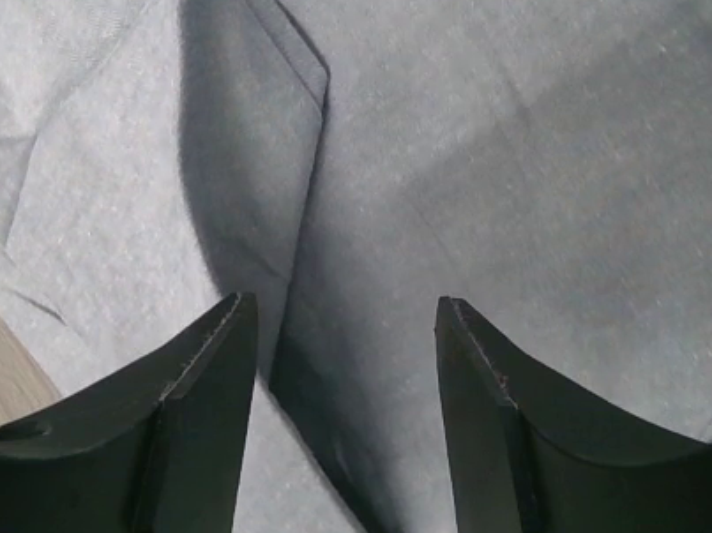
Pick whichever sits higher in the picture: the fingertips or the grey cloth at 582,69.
the grey cloth at 582,69
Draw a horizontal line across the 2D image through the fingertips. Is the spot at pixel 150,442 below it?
yes
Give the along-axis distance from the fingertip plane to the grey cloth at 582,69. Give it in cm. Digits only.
5.0
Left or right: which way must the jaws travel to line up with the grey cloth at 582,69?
right
